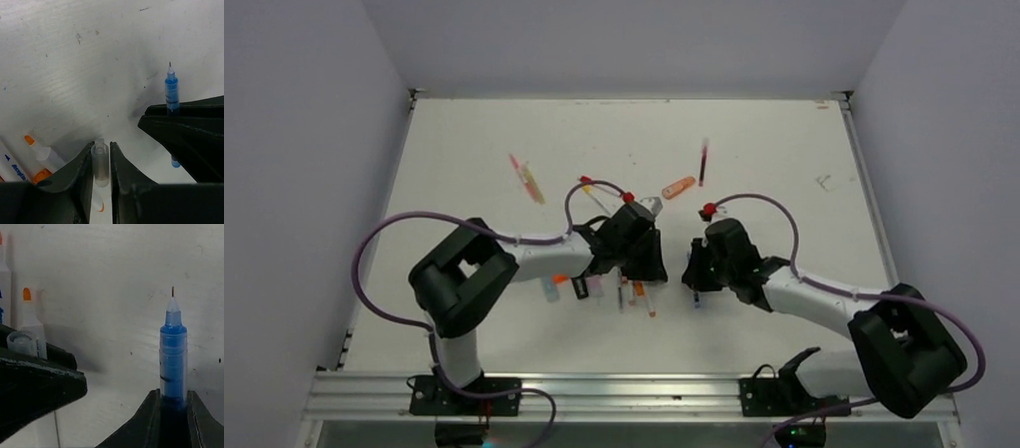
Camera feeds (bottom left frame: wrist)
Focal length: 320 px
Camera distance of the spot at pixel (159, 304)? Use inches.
6.1 in
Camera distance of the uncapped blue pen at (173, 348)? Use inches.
4.1 in
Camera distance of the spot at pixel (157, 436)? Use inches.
3.4 in
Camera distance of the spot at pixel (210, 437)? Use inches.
3.2 in
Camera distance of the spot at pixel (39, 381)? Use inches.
5.6 in
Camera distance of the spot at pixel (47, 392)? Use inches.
5.8 in
